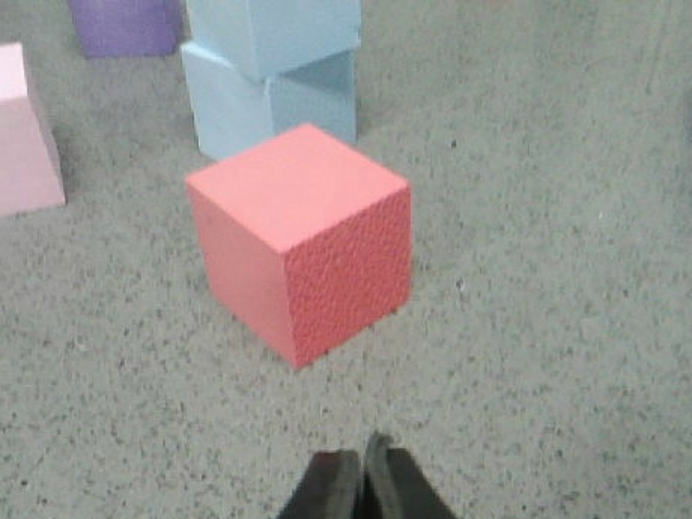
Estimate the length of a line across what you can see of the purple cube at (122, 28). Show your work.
Physical span: about 6.5 cm
Endpoints: (75, 28), (179, 28)
Apparent span = 179 - 75 = 104 px
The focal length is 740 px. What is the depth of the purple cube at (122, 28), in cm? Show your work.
Depth = focal length * physical span / apparent span = 740 * 6.5 / 104 = 46.2 cm
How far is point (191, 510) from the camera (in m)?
0.24
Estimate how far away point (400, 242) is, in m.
0.29
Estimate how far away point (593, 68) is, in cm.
46.0
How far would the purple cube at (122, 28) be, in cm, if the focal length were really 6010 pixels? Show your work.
Depth = focal length * physical span / apparent span = 6010 * 6.5 / 104 = 375.6 cm
